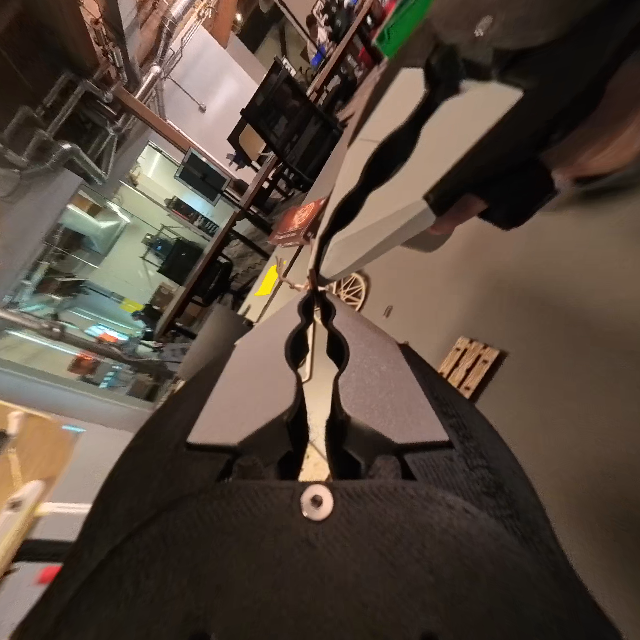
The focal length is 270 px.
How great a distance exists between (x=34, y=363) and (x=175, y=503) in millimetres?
6385

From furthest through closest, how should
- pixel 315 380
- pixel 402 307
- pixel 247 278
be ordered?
pixel 247 278, pixel 315 380, pixel 402 307

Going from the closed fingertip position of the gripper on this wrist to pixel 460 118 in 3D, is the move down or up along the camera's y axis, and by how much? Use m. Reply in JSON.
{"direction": "up", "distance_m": 0.058}

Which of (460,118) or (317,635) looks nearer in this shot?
(317,635)

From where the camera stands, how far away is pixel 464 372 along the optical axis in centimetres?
15.7

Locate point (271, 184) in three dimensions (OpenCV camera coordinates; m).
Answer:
(-0.408, -1.136, 2.246)

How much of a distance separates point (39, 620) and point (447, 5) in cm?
20.8

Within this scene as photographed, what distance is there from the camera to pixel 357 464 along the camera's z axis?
17.8cm

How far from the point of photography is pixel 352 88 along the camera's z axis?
4.462 m

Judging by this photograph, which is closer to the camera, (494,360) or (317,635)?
(317,635)

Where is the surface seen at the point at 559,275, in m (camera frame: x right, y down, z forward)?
(0.131, -0.024, 0.146)

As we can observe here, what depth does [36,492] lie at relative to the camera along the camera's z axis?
0.293 m

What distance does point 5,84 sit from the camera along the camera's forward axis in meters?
3.042

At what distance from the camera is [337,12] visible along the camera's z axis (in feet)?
8.217

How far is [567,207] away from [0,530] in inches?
21.92

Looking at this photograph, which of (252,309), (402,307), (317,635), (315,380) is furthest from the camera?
(252,309)

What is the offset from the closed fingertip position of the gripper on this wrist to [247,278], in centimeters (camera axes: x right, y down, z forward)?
(-95.0, -52.2, 335.0)

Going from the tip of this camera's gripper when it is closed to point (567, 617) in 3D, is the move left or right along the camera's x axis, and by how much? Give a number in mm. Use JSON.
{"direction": "right", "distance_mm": 35}

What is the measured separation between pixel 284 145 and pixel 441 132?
219.0cm

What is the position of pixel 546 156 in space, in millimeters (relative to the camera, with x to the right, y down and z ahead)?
(95, -69, 113)

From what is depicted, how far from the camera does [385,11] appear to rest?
14.783ft

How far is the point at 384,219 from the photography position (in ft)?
0.363

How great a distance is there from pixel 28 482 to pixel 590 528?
0.479 m

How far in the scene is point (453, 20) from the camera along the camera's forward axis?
106 millimetres

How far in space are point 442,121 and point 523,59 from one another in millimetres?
27

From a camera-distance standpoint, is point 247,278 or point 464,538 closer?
point 464,538

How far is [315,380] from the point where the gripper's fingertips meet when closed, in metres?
0.140
